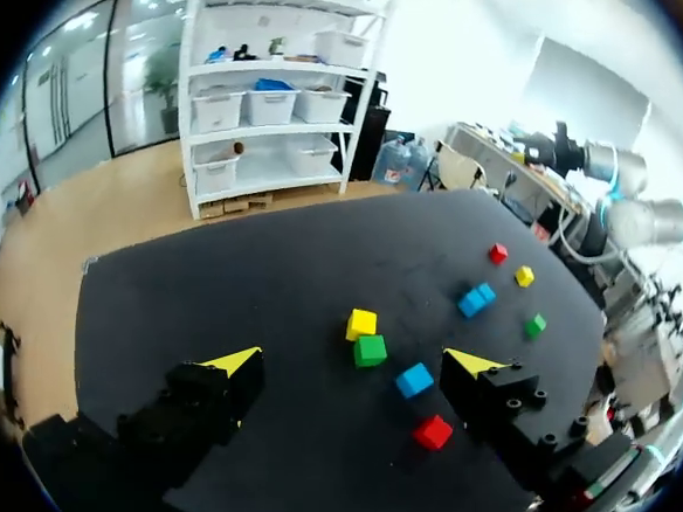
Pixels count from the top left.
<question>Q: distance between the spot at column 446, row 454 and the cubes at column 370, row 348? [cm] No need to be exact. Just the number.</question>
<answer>17</answer>
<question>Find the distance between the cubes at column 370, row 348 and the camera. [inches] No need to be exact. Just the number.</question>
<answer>11</answer>
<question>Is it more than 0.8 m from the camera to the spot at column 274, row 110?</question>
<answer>yep</answer>
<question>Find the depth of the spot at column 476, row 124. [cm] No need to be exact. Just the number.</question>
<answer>239</answer>
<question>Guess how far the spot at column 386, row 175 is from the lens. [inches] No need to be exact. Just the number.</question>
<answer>84</answer>
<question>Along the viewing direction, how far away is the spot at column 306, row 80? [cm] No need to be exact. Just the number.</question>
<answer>149</answer>
